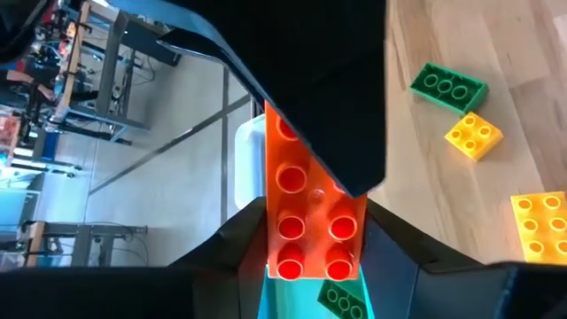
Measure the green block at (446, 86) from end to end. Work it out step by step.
Real span ≈ 6.7 cm
Edges: (419, 74), (481, 102)
Span in the image = √((481 − 419)² + (102 − 74)²) = 68 px
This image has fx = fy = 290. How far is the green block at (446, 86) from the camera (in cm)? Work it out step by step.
Distance = focal length × real span ÷ span in the image = 290 × 6.7 ÷ 68 = 28.6 cm
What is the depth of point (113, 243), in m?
2.926
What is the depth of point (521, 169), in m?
0.246
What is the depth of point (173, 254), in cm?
239.0
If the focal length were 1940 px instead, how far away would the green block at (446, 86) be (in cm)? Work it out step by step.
Distance = focal length × real span ÷ span in the image = 1940 × 6.7 ÷ 68 = 191.1 cm
